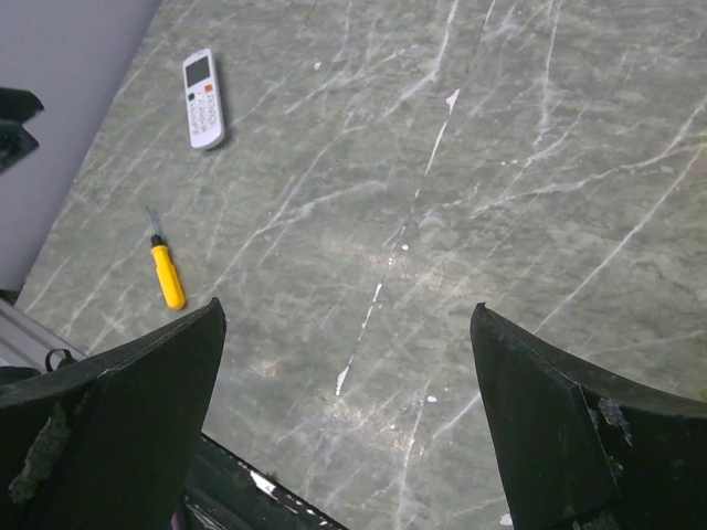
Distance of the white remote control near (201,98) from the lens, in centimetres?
54.4 centimetres
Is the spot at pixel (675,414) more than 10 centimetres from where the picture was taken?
nope
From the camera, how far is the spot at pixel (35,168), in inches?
24.2 inches
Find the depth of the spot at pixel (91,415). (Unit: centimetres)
7.8 centimetres
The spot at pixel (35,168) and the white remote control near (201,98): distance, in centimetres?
28.3 centimetres
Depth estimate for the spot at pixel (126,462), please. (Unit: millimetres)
90 millimetres
